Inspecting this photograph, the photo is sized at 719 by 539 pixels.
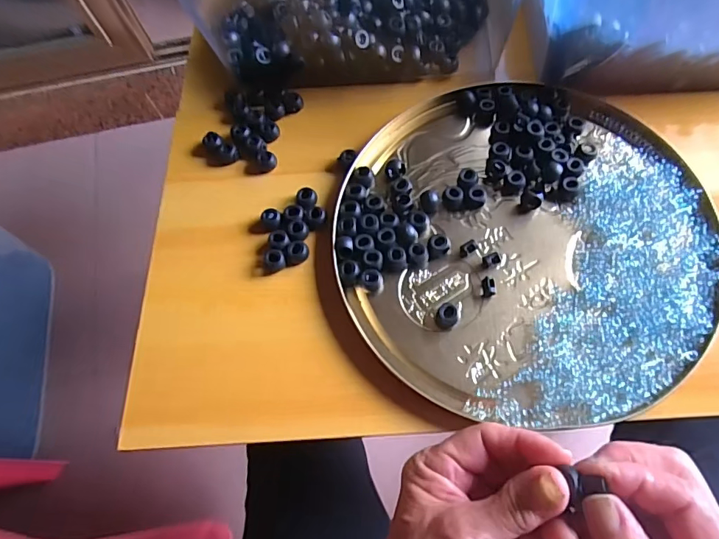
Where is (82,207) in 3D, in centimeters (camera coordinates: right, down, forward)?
(-58.9, -13.3, 108.1)

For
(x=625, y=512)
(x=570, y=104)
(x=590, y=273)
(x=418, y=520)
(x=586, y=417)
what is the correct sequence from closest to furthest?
(x=625, y=512) → (x=418, y=520) → (x=586, y=417) → (x=590, y=273) → (x=570, y=104)

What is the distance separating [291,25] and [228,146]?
11.9 centimetres

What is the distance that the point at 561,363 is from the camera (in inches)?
12.71

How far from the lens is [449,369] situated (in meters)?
0.337

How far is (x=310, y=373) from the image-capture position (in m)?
0.353

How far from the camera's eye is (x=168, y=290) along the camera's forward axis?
38.3 cm

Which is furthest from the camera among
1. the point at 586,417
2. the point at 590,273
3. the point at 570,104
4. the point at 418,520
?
the point at 570,104

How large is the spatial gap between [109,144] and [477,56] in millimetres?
926

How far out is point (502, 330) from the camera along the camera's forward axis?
1.125ft

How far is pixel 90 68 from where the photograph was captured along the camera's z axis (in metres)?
1.128

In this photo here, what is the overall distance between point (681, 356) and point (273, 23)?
0.427m

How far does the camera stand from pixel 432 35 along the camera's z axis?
436 mm

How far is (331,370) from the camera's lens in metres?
0.351

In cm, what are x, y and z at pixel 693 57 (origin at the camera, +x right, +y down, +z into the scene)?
(28.3, -18.0, 37.8)

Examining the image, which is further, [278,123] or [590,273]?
[278,123]

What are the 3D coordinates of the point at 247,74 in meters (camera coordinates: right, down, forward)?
(-0.102, -0.179, 0.448)

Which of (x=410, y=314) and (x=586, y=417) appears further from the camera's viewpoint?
(x=410, y=314)

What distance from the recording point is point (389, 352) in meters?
0.347

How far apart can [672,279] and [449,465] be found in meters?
0.224

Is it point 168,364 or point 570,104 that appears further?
point 570,104

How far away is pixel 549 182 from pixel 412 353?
7.21 inches

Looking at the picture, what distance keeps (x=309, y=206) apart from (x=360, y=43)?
0.151 m
